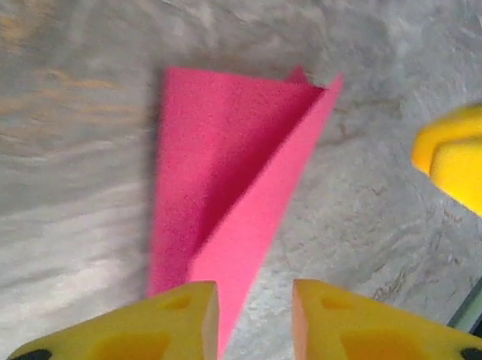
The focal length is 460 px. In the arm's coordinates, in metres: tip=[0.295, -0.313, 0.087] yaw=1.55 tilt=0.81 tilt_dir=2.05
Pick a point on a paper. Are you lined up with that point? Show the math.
Paper: pixel (237, 134)
Where the gripper would land if lowered vertically: (103, 230)
Gap right in the image ≈ 0.049 m
Gap up in the image ≈ 0.029 m
Image right, in the arm's axes = (cos(yaw), sin(yaw)) = (cos(1.55), sin(1.55)) = (0.021, 1.000)
Image up, in the arm's axes = (-sin(yaw), cos(yaw)) = (-1.000, 0.021)
Move = gap right * image right + gap up * image up = 0.049 * (0.021, 1.000) + 0.029 * (-1.000, 0.021) = (-0.028, 0.050) m
Target = tip + move = (0.295, -0.313) + (-0.028, 0.050) = (0.267, -0.263) m
Length of the move = sqrt((-0.028)^2 + 0.050^2) = 0.057 m
Lined up (within 0.02 m)? 0.057 >= 0.02, so no
